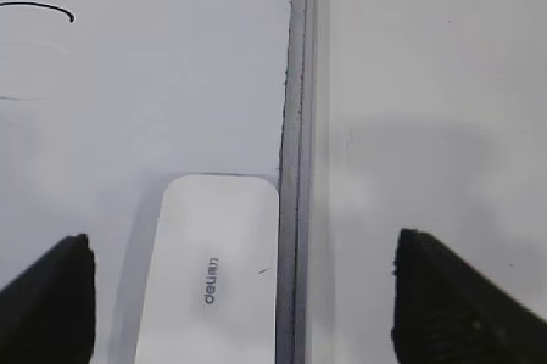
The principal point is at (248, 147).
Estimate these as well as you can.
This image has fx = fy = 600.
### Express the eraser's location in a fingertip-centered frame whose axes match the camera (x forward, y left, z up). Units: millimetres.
(151, 18, -48)

